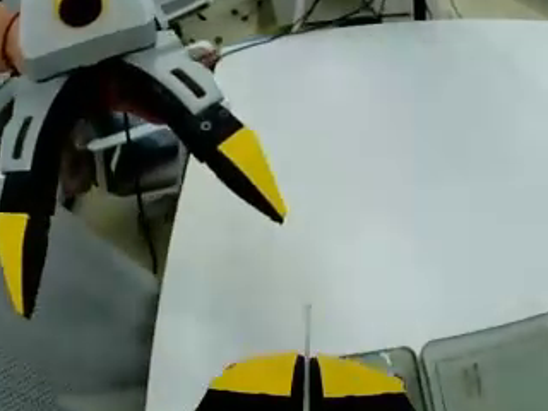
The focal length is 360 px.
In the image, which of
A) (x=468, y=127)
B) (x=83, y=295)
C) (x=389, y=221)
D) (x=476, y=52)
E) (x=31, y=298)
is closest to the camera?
(x=31, y=298)

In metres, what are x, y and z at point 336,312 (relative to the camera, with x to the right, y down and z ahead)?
(0.046, 0.081, 0.262)

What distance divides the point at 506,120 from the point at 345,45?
319 millimetres

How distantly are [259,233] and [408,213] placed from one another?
137 mm

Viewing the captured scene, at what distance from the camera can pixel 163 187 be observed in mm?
988

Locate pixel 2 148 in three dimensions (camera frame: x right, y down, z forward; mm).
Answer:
(-139, -27, 145)

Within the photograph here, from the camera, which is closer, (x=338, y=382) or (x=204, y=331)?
(x=338, y=382)

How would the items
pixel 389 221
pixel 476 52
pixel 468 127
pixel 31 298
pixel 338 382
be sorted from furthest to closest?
pixel 476 52
pixel 468 127
pixel 389 221
pixel 31 298
pixel 338 382

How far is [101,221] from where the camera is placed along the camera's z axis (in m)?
1.40

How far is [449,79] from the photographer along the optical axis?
0.45 metres

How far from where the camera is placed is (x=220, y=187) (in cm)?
38.5

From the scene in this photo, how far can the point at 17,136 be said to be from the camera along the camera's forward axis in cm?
14.9

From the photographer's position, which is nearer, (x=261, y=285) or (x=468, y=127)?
(x=261, y=285)

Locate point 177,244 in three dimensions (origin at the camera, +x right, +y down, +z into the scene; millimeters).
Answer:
(-94, 38, 343)

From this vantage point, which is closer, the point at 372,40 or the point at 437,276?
the point at 437,276

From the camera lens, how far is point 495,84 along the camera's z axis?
42.4cm

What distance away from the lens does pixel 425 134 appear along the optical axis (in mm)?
380

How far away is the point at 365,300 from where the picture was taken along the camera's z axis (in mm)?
263

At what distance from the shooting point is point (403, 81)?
1.530 ft

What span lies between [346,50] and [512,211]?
40.2 cm

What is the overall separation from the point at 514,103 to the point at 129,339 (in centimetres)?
51.6

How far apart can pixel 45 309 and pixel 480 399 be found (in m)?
0.30

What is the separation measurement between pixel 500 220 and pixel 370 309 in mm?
148
